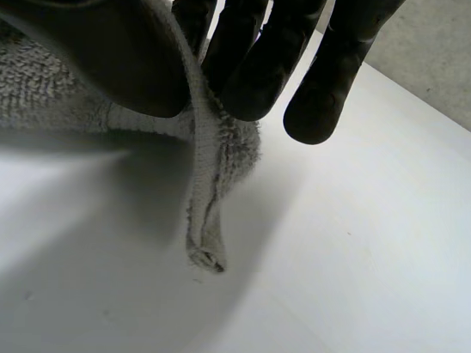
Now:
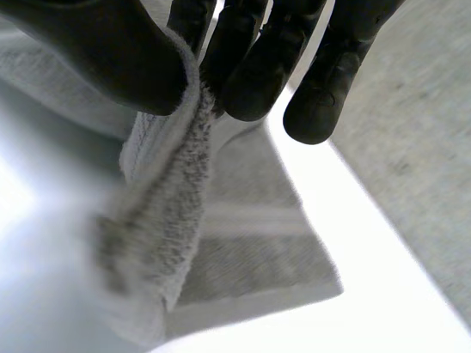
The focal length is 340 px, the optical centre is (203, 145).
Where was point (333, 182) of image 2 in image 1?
hidden
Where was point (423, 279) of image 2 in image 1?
[404, 92]
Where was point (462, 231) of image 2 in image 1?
[425, 33]
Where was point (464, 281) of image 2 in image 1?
[439, 80]
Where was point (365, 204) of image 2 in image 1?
hidden
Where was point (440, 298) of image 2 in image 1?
[423, 104]
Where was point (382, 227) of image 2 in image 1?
hidden
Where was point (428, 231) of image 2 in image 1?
[395, 48]
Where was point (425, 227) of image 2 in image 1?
[392, 46]
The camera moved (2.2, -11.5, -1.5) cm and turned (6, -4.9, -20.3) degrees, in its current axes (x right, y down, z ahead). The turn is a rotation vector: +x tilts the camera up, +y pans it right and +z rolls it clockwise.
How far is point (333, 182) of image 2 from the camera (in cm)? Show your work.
Match in image 1: hidden, so can't triangulate
Estimated depth: about 52.9 cm
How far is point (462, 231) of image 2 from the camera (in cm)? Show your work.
Match in image 1: (425, 33)
Lens distortion: small
Without the rotation = (425, 33) rotated by (-6, 4.9, 20.3) degrees = (485, 157)
Disparity in y = 157 - 231 = -74 px
Pixels from centre = 157 - 145 = 12 px
Depth = (focal length * move down - pixels from centre * move ahead) / disparity = (340 * (-11.5) - 12 * (-1.5)) / (-74) = (-3910 - (-18)) / (-74) = -3892 / (-74) = 52.6 cm
